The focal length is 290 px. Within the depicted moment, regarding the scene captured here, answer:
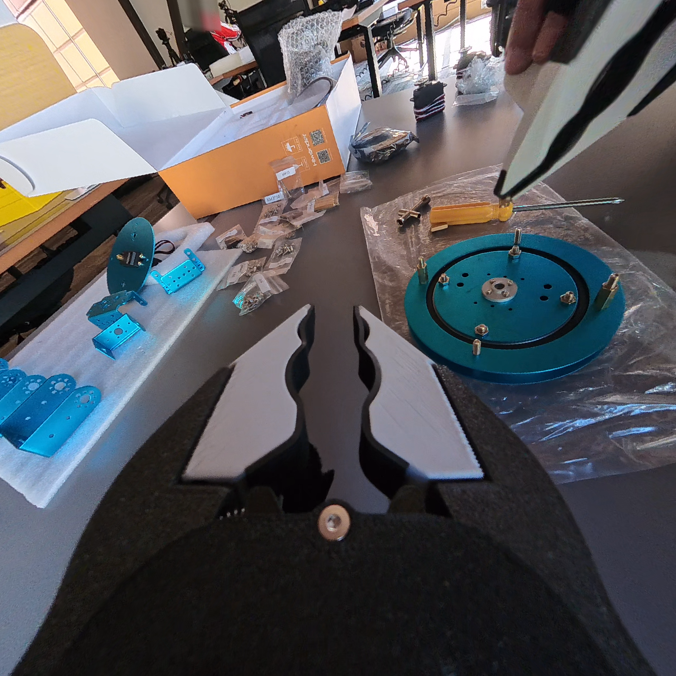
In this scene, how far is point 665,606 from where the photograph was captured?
108 mm

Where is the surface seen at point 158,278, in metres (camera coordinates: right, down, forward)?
(-0.229, -0.076, 0.369)

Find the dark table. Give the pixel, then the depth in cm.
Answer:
(329,260), 31.0 cm

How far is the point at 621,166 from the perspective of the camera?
0.256 metres

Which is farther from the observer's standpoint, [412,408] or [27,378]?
[27,378]

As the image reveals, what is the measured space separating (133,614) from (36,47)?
4.828ft

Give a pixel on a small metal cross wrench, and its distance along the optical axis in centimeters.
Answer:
(411, 211), 30.3 centimeters

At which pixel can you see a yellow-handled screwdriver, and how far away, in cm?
(467, 213), 26.7 cm

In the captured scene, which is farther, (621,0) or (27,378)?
(27,378)

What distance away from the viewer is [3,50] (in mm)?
784

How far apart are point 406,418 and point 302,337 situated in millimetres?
51

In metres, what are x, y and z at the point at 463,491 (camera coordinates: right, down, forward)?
(0.026, 0.032, 0.061)

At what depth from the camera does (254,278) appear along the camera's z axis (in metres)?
0.312

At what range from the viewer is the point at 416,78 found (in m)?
3.117

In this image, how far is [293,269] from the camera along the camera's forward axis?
32.0cm

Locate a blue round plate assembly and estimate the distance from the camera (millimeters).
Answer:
(516, 327), 168 millimeters

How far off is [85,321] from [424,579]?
50.8 cm

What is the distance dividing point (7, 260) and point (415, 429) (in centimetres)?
123.2

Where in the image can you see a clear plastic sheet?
[590, 420]

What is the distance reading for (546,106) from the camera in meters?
0.149

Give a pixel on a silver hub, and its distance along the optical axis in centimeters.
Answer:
[499,288], 18.6 centimeters

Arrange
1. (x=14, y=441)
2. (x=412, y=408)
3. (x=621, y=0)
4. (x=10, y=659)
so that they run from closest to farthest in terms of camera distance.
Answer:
(x=412, y=408) < (x=621, y=0) < (x=10, y=659) < (x=14, y=441)

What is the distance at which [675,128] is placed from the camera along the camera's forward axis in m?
0.263
